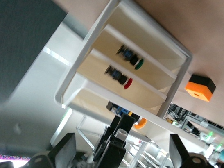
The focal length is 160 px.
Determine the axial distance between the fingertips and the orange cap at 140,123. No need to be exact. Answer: Roughly 15 cm ahead of the tips.
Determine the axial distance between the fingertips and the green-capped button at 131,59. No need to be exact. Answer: Roughly 31 cm ahead of the tips.
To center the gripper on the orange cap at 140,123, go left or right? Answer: It's right for the orange cap at 140,123.
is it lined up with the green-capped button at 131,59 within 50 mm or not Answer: Nope.
